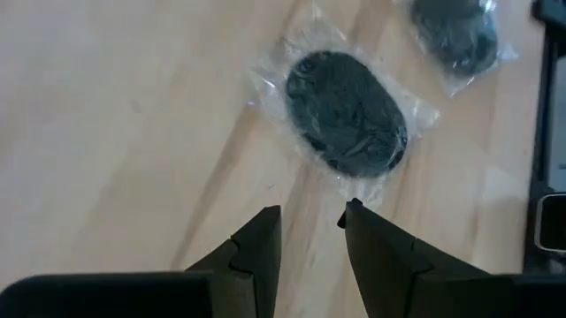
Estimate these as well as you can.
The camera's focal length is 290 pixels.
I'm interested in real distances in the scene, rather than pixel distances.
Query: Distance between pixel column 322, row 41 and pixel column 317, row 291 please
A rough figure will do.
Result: ~17 cm
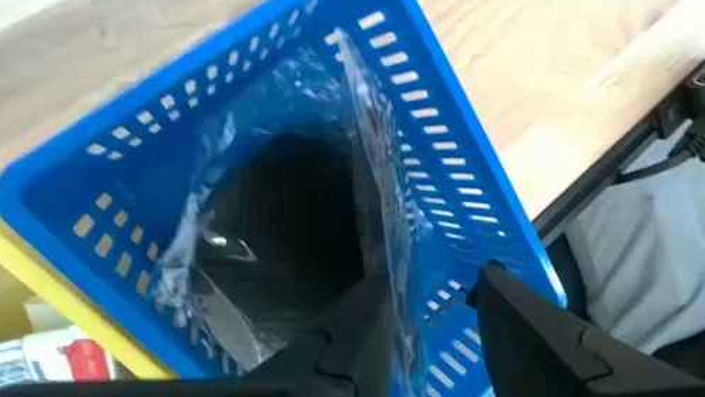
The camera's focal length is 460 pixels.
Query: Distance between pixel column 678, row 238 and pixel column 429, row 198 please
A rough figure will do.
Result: ~59 cm
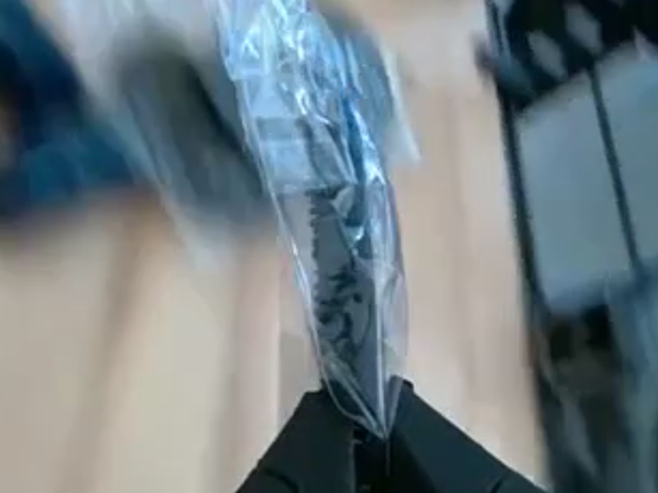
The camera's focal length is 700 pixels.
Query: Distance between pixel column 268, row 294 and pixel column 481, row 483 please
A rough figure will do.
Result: ~22 cm
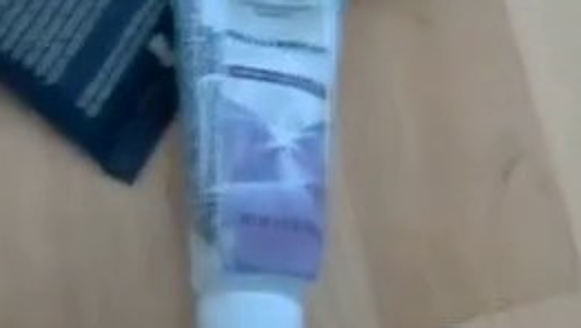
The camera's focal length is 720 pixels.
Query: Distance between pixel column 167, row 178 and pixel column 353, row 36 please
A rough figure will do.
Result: ~5 cm
